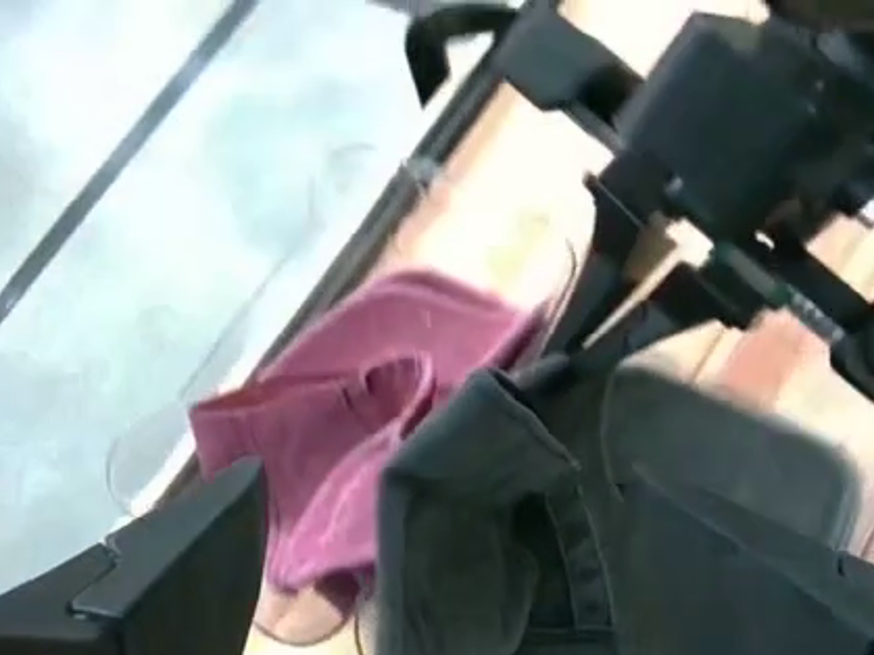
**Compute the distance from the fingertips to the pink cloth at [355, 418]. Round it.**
0.30 meters

